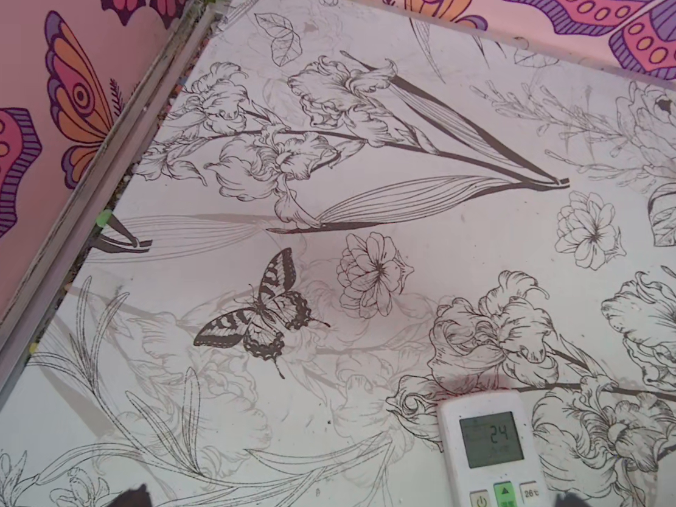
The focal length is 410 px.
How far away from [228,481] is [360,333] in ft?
0.396

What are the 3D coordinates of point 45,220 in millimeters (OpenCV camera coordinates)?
(-244, -24, 353)

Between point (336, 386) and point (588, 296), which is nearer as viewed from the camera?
point (336, 386)

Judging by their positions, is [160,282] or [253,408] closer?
[253,408]

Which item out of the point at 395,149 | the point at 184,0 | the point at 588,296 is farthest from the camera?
the point at 184,0

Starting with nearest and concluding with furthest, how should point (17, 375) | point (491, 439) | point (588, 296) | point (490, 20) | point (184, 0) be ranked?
point (491, 439) → point (17, 375) → point (588, 296) → point (490, 20) → point (184, 0)

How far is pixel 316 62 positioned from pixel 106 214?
217mm

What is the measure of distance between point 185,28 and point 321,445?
420 mm

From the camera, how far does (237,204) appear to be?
12.77 inches

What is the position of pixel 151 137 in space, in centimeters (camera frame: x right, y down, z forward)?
(-15.2, -8.8, 34.8)

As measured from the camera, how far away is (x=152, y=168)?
335 millimetres

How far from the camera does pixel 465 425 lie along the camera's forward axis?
247 mm

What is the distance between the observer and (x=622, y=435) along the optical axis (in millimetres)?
260

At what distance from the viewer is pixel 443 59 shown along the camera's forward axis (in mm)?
393

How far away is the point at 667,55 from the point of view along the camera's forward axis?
1.304ft

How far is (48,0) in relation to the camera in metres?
0.315

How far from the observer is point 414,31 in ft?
1.331

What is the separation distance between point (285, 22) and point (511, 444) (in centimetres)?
38.5

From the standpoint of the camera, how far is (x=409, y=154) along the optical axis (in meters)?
0.348

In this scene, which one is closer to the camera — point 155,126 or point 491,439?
point 491,439

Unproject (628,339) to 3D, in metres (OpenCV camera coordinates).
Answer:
(0.210, 0.059, 0.286)

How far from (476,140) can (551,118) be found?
0.076 meters

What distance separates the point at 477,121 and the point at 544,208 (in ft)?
0.304
